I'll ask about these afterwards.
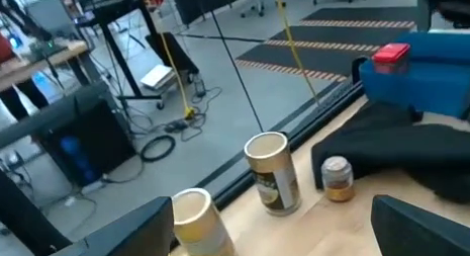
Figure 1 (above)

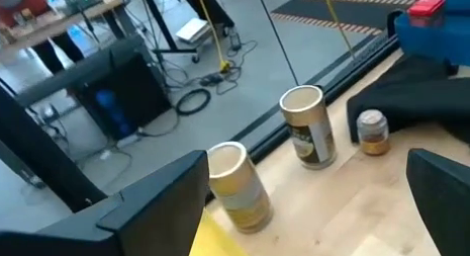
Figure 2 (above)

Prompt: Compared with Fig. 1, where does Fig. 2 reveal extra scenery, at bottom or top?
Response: Bottom

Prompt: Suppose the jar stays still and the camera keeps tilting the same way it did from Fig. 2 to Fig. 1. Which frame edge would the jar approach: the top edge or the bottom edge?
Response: The bottom edge

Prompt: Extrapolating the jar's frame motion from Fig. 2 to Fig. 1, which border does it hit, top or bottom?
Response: Bottom

